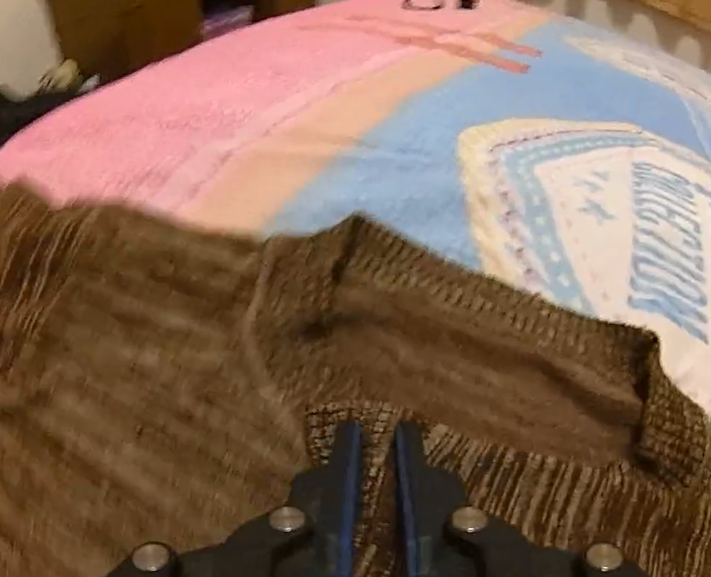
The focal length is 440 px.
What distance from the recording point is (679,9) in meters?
1.135

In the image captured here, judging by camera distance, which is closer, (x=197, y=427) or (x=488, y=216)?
(x=197, y=427)

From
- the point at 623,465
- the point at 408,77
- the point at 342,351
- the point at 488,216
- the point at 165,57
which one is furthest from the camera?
the point at 165,57

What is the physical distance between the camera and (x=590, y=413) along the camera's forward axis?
13.4cm

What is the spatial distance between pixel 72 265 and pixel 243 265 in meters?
0.080

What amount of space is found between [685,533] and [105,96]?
20.06 inches

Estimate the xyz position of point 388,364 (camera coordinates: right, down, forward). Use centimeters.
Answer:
(1.2, 2.7, 15.2)

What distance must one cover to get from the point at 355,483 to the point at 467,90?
337 millimetres

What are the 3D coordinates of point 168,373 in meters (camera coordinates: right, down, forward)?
(-0.068, 0.029, 0.147)

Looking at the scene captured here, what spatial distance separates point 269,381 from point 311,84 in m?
0.270

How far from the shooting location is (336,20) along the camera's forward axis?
541mm

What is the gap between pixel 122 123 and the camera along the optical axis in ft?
0.962

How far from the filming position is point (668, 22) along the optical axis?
4.069 ft

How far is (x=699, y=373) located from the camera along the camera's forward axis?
149 mm

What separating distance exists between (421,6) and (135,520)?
803mm

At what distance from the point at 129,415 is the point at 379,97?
0.276 m

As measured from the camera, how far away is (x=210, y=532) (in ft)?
0.362

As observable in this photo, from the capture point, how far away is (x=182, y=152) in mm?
249

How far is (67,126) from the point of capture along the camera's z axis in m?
0.306

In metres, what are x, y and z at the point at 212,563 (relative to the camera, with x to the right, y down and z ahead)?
(-0.027, 0.050, 0.067)

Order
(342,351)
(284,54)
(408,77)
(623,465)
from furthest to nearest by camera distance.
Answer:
(284,54) → (408,77) → (342,351) → (623,465)

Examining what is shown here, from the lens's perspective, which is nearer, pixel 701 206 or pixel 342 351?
pixel 342 351

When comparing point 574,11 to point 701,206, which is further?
point 574,11
